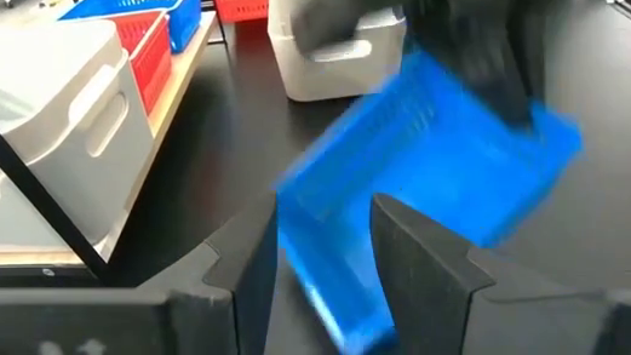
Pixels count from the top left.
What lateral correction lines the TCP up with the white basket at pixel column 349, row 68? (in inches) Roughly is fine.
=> right 2 inches
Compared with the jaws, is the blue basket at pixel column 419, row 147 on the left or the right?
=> right
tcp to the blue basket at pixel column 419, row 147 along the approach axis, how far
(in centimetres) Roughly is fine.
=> about 12 centimetres
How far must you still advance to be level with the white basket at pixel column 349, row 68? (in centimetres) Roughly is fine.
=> about 30 centimetres
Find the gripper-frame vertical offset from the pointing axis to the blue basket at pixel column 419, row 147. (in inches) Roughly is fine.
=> down 1 inch
